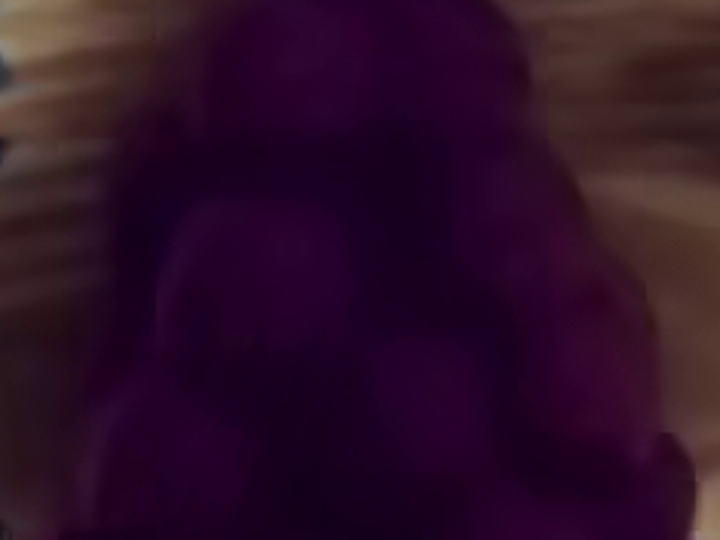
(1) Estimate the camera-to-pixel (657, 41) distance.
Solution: ~0.134 metres
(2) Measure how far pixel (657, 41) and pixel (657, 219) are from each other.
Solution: ~0.022 metres
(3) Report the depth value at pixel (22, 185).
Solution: ~0.133 metres
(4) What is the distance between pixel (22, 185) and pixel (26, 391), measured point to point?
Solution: ~0.026 metres
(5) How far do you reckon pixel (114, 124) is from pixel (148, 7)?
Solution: ~0.014 metres
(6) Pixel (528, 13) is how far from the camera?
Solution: ~0.131 metres
